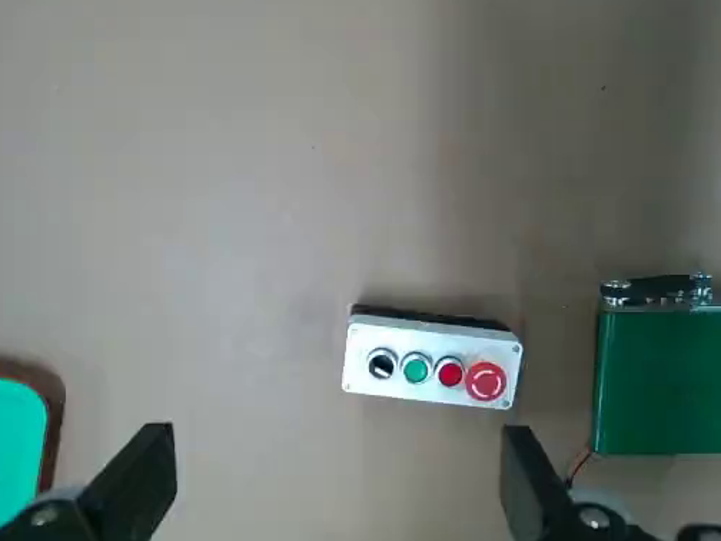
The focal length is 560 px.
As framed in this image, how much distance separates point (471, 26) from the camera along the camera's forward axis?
1.762ft

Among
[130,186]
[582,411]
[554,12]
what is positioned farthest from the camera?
[582,411]

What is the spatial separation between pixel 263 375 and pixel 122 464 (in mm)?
509

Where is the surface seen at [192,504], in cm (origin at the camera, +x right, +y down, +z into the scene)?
(-19.5, 27.1, 65.2)

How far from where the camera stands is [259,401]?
62.4 cm

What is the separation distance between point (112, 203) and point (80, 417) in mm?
246

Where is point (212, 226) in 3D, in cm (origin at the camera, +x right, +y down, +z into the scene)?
(-15.5, -4.6, 58.3)

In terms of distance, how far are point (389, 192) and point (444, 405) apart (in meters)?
0.245

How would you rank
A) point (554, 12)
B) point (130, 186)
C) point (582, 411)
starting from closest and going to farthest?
1. point (554, 12)
2. point (130, 186)
3. point (582, 411)

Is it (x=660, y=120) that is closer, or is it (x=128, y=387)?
(x=660, y=120)

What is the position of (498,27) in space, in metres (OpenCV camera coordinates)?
(0.136, -0.240, 0.537)

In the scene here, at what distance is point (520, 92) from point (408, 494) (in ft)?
1.512

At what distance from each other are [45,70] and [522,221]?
0.508m

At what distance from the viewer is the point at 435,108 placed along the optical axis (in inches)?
21.82

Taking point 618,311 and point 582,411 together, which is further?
point 582,411

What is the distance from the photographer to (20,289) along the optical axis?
600mm

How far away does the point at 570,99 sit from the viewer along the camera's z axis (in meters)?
0.551

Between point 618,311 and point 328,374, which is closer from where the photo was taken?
point 618,311

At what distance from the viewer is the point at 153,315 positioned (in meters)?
0.605

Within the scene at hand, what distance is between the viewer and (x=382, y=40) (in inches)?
21.29

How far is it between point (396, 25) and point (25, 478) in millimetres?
633

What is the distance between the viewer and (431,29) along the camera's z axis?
1.764ft

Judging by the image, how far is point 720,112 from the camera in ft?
1.808
